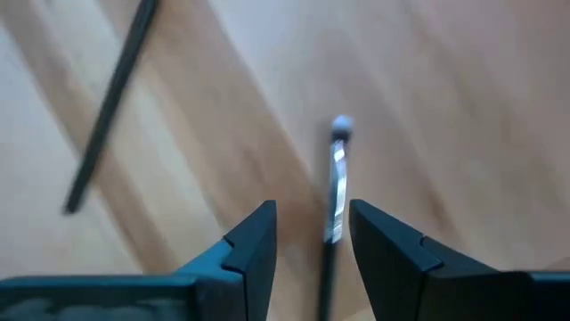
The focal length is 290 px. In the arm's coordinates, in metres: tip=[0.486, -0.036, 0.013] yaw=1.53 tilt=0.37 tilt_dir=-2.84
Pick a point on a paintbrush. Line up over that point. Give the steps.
Paintbrush: at (334, 193)
Where the gripper would land: (319, 202)
Offset right in the image ~ 0.006 m
Offset up in the image ~ 0.004 m
Image right, in the arm's axes = (cos(yaw), sin(yaw)) = (cos(1.53), sin(1.53)) = (0.041, 0.999)
Image up, in the arm's axes = (-sin(yaw), cos(yaw)) = (-0.999, 0.041)
Move = offset right * image right + offset up * image up = 0.006 * (0.041, 0.999) + 0.004 * (-0.999, 0.041) = (-0.004, 0.006) m
New position = tip + move = (0.486, -0.036) + (-0.004, 0.006) = (0.482, -0.030) m
Length of the move = sqrt((-0.004)**2 + 0.006**2) = 0.007 m
Lined up already (within 0.02 m)? 0.007 < 0.02, so yes
